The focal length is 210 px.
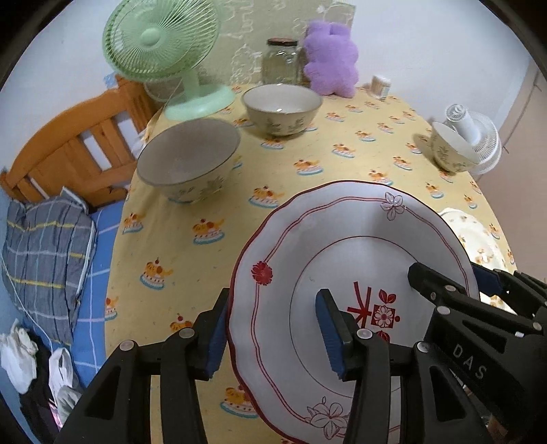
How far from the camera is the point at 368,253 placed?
13.3 centimetres

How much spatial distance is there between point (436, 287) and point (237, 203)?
227mm

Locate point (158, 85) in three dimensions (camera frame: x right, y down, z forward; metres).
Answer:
(-0.320, -0.418, 0.392)

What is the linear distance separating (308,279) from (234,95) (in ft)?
1.524

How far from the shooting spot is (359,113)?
1.263ft

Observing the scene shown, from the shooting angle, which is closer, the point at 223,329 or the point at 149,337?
the point at 223,329

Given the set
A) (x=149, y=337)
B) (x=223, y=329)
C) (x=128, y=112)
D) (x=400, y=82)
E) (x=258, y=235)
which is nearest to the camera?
(x=223, y=329)

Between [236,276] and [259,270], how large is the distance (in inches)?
0.50

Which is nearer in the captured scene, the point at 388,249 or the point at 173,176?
the point at 388,249

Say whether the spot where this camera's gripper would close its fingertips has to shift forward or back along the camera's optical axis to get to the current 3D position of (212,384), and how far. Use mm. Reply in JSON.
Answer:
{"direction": "forward", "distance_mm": 28}

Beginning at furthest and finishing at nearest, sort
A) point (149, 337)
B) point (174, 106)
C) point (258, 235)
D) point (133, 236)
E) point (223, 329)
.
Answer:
point (174, 106)
point (133, 236)
point (149, 337)
point (258, 235)
point (223, 329)

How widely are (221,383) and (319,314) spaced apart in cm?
13.4

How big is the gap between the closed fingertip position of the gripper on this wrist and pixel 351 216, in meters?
0.070

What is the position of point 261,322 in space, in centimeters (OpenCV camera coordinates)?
(-0.7, 4.2, 10.0)

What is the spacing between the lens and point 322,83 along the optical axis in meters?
0.390

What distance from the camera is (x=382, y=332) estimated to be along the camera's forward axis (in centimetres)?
11.4

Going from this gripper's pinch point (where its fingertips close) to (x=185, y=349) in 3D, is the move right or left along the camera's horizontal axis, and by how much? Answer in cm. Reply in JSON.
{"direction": "left", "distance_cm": 3.3}

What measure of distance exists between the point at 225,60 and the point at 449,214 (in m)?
0.586

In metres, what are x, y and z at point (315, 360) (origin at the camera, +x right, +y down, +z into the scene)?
(0.023, 0.071, 0.107)

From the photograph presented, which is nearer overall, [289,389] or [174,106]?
[289,389]

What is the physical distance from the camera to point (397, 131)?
36.1 centimetres

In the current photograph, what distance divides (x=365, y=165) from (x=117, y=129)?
0.678m

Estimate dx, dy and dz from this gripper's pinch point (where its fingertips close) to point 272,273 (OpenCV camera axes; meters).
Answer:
(-0.001, -0.016, -0.017)

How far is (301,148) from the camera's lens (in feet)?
1.015

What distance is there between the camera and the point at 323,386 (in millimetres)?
98

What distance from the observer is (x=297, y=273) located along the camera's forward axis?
0.406 ft

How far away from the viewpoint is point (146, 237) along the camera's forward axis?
0.228 m
